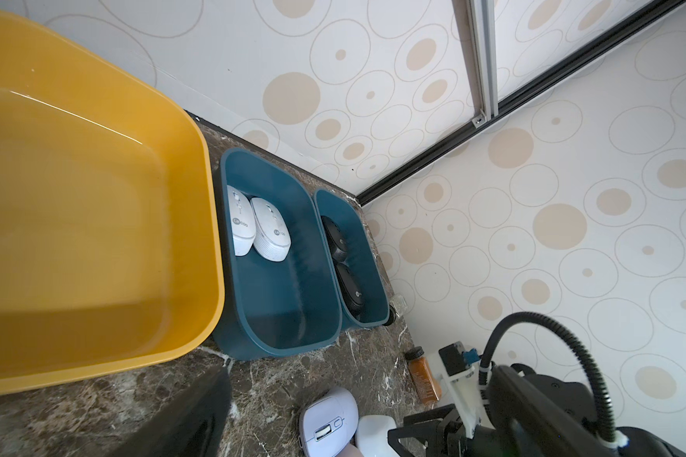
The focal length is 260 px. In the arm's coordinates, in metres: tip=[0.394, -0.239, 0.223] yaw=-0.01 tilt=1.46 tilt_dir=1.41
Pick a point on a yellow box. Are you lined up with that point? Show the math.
Yellow box: at (105, 272)
Spot straight below the gripper: below the picture
Error right in the picture ≈ -0.077 m
Error up in the picture ≈ 0.107 m
Picture right, in the arm's axes = (cos(yaw), sin(yaw)) = (cos(-0.01), sin(-0.01)) = (1.000, -0.010)
Picture up, in the arm's axes = (-sin(yaw), cos(yaw)) = (0.010, 1.000)
Move = error right * picture right + error up * picture up = -0.077 * (1.000, -0.010) + 0.107 * (0.010, 1.000) = (-0.076, 0.108) m
Goal = tip + move = (0.394, -0.239) + (-0.076, 0.108) = (0.318, -0.131) m
Distance to move = sqrt((-0.076)^2 + 0.108^2) = 0.132 m
Lined up (within 0.02 m)? 0.132 >= 0.02, so no
